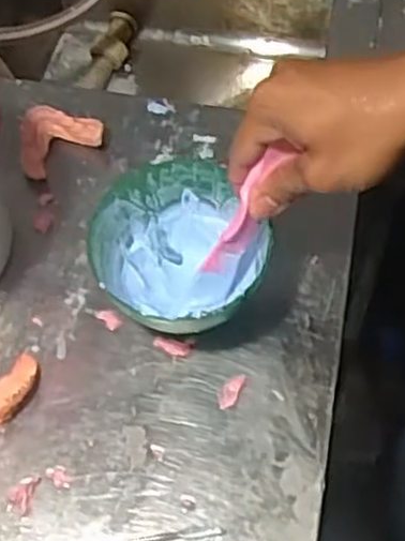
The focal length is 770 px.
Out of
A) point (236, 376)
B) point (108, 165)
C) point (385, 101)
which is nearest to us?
point (385, 101)

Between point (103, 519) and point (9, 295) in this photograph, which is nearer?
point (103, 519)

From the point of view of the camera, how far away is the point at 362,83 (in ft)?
1.34

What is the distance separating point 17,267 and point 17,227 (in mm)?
34

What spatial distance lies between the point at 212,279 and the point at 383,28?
0.34m

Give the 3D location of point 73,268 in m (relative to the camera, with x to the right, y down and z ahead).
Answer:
(-0.098, -0.002, 0.579)

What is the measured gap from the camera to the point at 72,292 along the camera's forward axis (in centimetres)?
56.9

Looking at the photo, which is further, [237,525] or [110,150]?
[110,150]

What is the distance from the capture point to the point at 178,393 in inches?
20.87

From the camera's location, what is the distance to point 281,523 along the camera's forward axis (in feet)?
1.58

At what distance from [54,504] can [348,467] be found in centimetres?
85.9

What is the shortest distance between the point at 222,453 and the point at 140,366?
3.20 inches

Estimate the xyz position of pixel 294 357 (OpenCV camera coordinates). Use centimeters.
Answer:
(6.3, 5.9, 53.7)

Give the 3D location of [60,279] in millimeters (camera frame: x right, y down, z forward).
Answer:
(-107, 6, 576)

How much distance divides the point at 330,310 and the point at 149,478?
0.562 ft

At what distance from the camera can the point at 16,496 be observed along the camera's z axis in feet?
1.64

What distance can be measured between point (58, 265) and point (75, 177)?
0.08 meters

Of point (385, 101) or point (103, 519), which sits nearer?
point (385, 101)

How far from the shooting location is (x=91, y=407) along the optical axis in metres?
0.53

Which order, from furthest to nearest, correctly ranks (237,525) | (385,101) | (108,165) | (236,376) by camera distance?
(108,165) → (236,376) → (237,525) → (385,101)

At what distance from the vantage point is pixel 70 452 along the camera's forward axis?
0.51 metres

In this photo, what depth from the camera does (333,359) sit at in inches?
21.09

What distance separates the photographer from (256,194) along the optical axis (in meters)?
0.47
